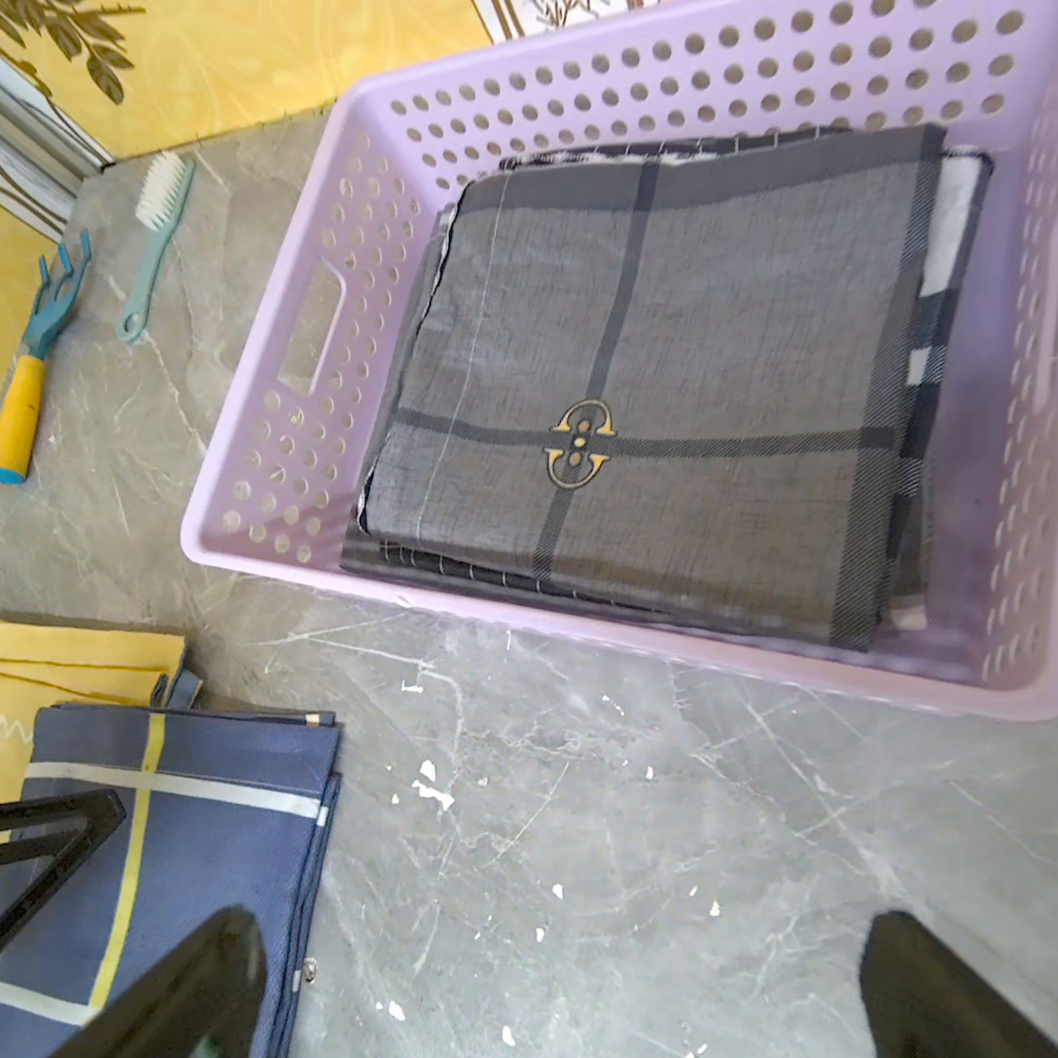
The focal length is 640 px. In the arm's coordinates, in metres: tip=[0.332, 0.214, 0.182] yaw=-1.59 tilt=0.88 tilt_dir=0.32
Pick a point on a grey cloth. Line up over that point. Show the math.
Grey cloth: at (641, 440)
Spot straight below the gripper: (723, 872)
Gap right in the image ≈ -0.013 m
Gap up in the image ≈ 0.158 m
Image right, in the arm's axes = (cos(yaw), sin(yaw)) = (cos(-1.59), sin(-1.59)) = (-0.019, -1.000)
Image up, in the arm's axes = (-sin(yaw), cos(yaw)) = (1.000, -0.019)
Move = gap right × image right + gap up × image up = -0.013 × (-0.019, -1.000) + 0.158 × (1.000, -0.019) = (0.158, 0.010) m
New position = tip + move = (0.332, 0.214) + (0.158, 0.010) = (0.490, 0.224) m
Length of the move = √(0.158² + 0.010²) = 0.158 m
Lined up already (within 0.02 m)? 0.158 ≥ 0.02, so no
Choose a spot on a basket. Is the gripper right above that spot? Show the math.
Basket: at (1024, 74)
Spot straight below the gripper: (723, 872)
Gap right in the image ≈ 0.147 m
Gap up in the image ≈ 0.277 m
Image right, in the arm's axes = (cos(yaw), sin(yaw)) = (cos(-1.59), sin(-1.59)) = (-0.019, -1.000)
Image up, in the arm's axes = (-sin(yaw), cos(yaw)) = (1.000, -0.019)
Move = gap right × image right + gap up × image up = 0.147 × (-0.019, -1.000) + 0.277 × (1.000, -0.019) = (0.274, -0.152) m
New position = tip + move = (0.332, 0.214) + (0.274, -0.152) = (0.606, 0.062) m
Length of the move = √(0.274² + (-0.152)²) = 0.313 m
Lined up (within 0.02 m)? 0.313 ≥ 0.02, so no
